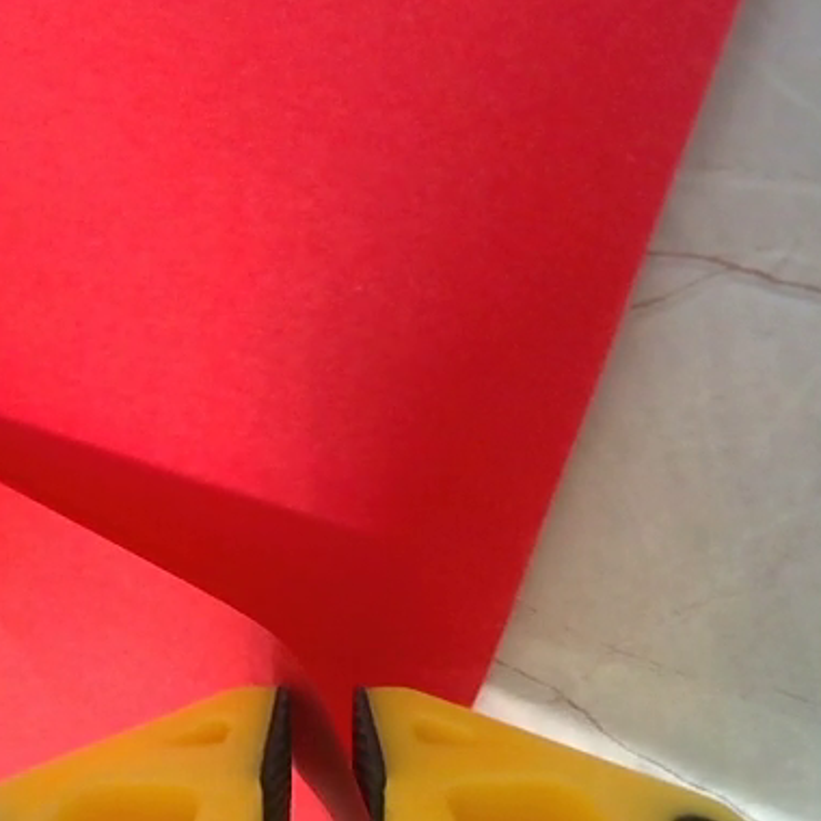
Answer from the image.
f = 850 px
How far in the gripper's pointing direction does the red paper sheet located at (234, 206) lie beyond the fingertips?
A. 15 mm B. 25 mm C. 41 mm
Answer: B.
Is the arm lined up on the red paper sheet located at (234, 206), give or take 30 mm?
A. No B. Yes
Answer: A.
